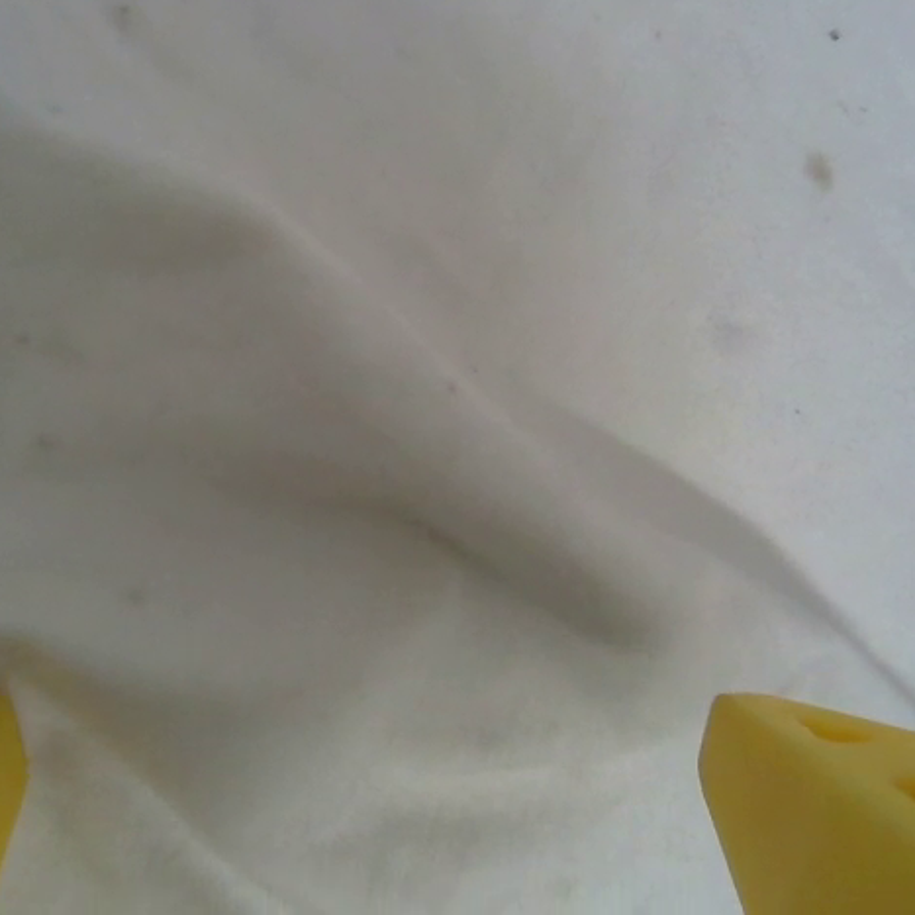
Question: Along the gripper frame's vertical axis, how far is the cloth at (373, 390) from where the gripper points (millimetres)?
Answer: Move 29 millimetres up.

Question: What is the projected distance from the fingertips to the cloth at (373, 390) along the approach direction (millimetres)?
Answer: I'd say 41 millimetres.

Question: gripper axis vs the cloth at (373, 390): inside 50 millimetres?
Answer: yes

